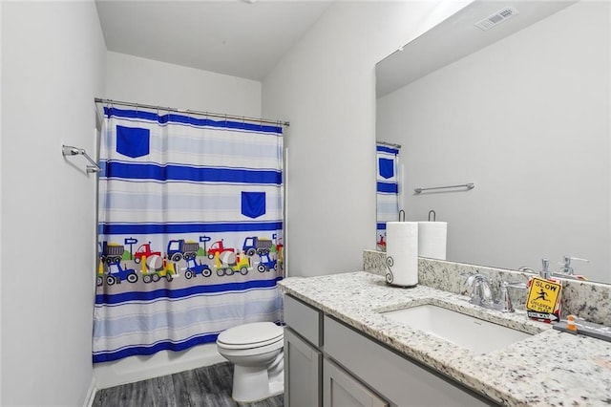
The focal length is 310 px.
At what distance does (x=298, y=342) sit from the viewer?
4.37 ft

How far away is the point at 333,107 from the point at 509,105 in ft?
3.75

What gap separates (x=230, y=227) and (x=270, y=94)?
1455mm

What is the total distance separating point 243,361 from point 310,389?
2.63ft

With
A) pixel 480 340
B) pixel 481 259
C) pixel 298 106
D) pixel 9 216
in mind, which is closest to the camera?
pixel 9 216

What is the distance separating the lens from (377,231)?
1729 millimetres

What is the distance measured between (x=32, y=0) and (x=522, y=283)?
1820mm

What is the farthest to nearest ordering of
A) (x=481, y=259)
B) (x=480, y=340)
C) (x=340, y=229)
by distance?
1. (x=340, y=229)
2. (x=481, y=259)
3. (x=480, y=340)

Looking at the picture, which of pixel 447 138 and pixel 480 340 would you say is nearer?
pixel 480 340

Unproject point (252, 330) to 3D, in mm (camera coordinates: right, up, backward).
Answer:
(-349, -833, -2061)

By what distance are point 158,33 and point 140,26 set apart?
0.44 ft

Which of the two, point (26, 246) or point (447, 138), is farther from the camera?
point (447, 138)

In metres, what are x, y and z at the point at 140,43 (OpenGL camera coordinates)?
(-1.36, 1.32, -2.58)

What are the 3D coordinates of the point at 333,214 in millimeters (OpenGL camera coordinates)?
(188, -73, -2086)

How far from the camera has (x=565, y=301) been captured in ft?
3.09

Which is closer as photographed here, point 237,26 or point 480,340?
point 480,340

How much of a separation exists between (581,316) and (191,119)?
2.47m

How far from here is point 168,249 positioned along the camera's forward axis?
2299mm

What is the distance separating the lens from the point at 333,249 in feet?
6.80

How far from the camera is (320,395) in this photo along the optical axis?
1.18m

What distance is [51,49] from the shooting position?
1170mm

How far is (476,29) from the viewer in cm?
123

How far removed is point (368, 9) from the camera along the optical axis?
5.81ft
